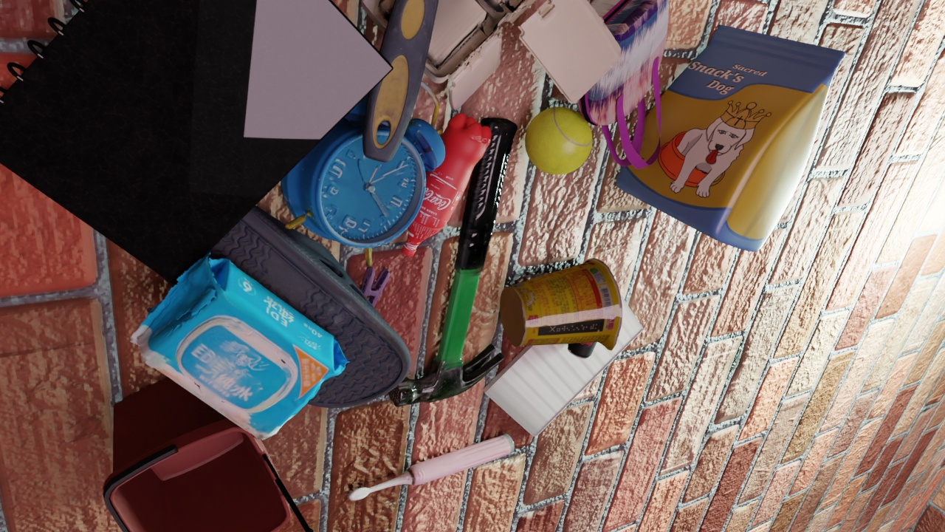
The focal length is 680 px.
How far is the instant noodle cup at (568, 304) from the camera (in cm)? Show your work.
Opposite edges: (499, 304), (622, 304)
Actual size parallel to the image plane ≈ 13.8 cm
Apparent size = 622 - 499 = 123 px
Distance = focal length * actual size / apparent size = 680 * 13.8 / 123 = 76.3 cm
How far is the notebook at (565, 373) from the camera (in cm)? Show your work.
Opposite edges: (511, 417), (626, 303)
Actual size parallel to the image plane ≈ 20.9 cm
Apparent size = sqrt((626 - 511)^2 + (417 - 303)^2) = 162 px
Distance = focal length * actual size / apparent size = 680 * 20.9 / 162 = 87.7 cm
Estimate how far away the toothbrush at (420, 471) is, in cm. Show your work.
Opposite edges: (348, 497), (513, 443)
Actual size parallel to the image plane ≈ 21.4 cm
Apparent size = sqrt((513 - 348)^2 + (497 - 443)^2) = 174 px
Distance = focal length * actual size / apparent size = 680 * 21.4 / 174 = 83.6 cm
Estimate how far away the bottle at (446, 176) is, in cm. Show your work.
Opposite edges: (475, 120), (405, 255)
Actual size parallel to the image plane ≈ 14.2 cm
Apparent size = sqrt((475 - 405)^2 + (255 - 120)^2) = 152 px
Distance = focal length * actual size / apparent size = 680 * 14.2 / 152 = 63.5 cm
